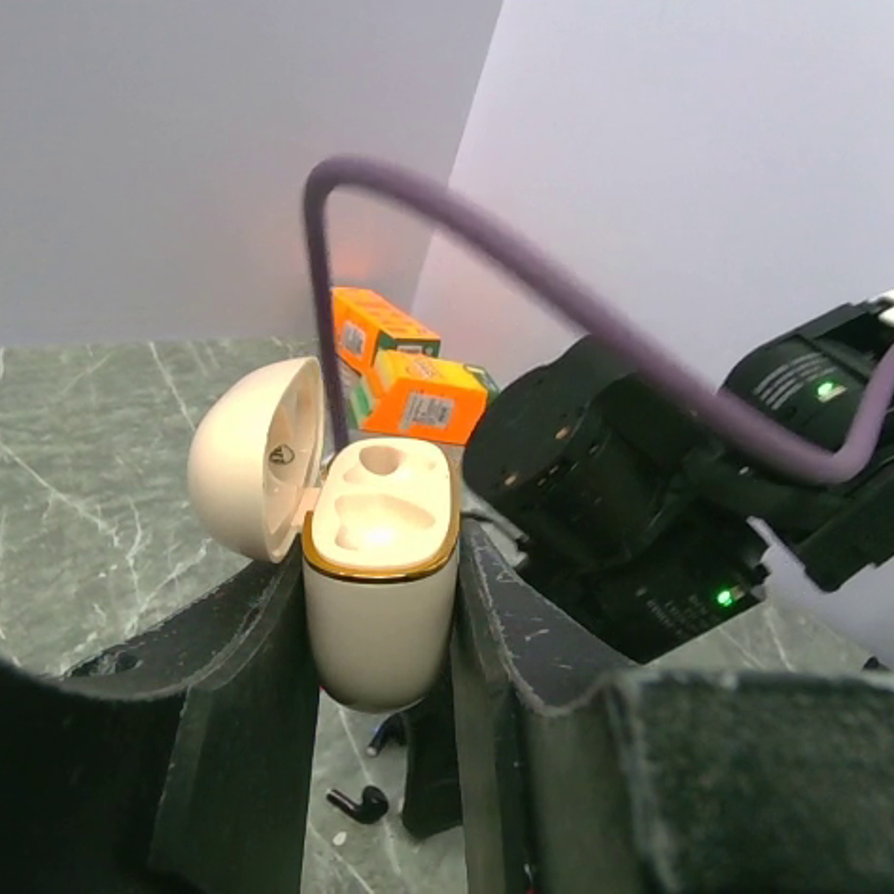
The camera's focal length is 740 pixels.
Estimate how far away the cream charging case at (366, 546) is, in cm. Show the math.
Physical span ~ 5.1 cm
Endpoints: (242, 378), (445, 654)
Apparent span = sqrt((445 - 242)**2 + (654 - 378)**2) = 343 px
Depth = focal length * physical span / apparent span = 740 * 5.1 / 343 = 11.0 cm
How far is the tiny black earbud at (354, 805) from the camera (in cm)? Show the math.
Physical span ~ 2.9 cm
Endpoints: (331, 805), (388, 805)
Apparent span = 388 - 331 = 57 px
Depth = focal length * physical span / apparent span = 740 * 2.9 / 57 = 37.6 cm
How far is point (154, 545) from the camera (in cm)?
51.1
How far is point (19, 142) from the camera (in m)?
0.624
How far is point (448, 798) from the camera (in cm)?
34.1
